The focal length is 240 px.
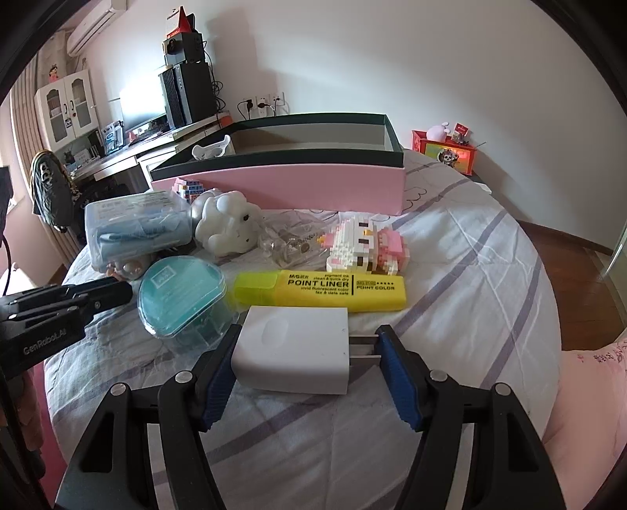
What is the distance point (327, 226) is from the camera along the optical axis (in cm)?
19.7

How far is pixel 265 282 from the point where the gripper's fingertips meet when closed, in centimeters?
4.1

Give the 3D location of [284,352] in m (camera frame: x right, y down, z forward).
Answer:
(-0.010, 0.034, 0.093)

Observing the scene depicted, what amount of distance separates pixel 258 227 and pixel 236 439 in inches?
5.75

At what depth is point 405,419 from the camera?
6.7 centimetres

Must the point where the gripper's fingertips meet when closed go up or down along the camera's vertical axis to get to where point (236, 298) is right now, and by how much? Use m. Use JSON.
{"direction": "up", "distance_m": 0.018}

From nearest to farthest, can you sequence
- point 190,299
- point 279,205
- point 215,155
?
point 190,299 → point 279,205 → point 215,155

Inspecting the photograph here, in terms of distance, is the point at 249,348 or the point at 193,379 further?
the point at 249,348

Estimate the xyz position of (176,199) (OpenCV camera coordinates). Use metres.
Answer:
(-0.111, -0.058, 0.174)

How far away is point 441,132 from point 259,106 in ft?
3.30

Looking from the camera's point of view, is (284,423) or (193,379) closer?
(193,379)

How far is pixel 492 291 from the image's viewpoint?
0.420ft

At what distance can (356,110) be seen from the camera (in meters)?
1.11

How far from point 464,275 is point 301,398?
0.13 m

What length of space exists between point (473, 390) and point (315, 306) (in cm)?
9.1

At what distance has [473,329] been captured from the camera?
0.11m

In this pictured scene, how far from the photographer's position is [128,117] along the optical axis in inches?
43.39

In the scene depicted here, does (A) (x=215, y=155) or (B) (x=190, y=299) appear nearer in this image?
(B) (x=190, y=299)

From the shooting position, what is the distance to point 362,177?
0.19 meters

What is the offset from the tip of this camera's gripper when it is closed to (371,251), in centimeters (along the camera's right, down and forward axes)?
(3.6, -4.7, 0.9)

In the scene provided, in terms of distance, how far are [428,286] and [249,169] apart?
176 millimetres

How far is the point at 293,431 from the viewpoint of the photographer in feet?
0.29

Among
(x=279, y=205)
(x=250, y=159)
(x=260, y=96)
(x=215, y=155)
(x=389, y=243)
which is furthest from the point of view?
(x=260, y=96)

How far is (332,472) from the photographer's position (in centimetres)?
7.2

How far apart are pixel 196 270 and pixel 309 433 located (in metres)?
0.11

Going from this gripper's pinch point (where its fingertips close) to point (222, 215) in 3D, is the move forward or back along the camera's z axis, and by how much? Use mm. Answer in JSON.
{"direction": "forward", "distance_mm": 34}

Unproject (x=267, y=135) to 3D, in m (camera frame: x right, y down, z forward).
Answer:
(-0.074, -0.243, 0.387)
